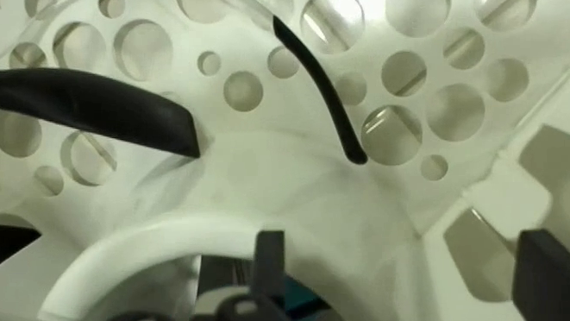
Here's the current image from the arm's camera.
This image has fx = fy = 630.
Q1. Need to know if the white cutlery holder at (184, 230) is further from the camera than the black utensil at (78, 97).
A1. no

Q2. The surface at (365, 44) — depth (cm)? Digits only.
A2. 25.6

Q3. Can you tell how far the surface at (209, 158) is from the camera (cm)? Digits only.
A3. 24.9

